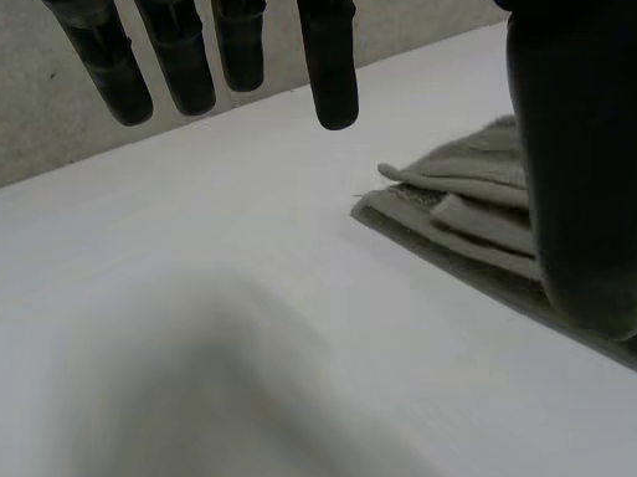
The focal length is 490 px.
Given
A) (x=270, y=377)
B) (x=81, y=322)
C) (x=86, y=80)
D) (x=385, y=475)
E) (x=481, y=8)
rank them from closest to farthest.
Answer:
(x=385, y=475)
(x=270, y=377)
(x=81, y=322)
(x=86, y=80)
(x=481, y=8)

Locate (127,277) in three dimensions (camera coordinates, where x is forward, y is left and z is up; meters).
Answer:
(0.354, 0.138, -0.028)

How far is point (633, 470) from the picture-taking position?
18.8 centimetres

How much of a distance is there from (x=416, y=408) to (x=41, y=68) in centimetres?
55.2

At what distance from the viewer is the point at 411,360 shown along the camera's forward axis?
248mm

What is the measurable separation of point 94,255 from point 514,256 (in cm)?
31.3

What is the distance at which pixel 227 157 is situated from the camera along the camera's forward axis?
0.525m

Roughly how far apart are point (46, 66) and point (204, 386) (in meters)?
0.472

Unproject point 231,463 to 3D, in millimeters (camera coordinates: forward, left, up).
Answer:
(216, 38, -99)

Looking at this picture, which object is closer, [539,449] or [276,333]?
[539,449]

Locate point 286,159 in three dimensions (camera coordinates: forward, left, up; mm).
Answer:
(489, 32, 79)

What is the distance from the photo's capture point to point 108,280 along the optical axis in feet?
1.166

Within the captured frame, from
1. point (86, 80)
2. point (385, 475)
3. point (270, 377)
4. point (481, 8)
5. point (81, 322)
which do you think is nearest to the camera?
point (385, 475)

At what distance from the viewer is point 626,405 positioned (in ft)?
0.692

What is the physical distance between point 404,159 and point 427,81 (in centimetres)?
25.2

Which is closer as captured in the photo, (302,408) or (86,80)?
(302,408)

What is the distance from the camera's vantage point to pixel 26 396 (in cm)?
27.0

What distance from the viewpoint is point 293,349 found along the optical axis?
0.873ft

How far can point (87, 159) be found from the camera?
0.603 metres

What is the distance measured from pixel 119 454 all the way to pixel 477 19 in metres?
0.901

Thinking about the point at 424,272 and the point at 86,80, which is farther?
the point at 86,80

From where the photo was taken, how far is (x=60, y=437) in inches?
9.53

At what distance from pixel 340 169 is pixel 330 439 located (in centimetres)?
27.5
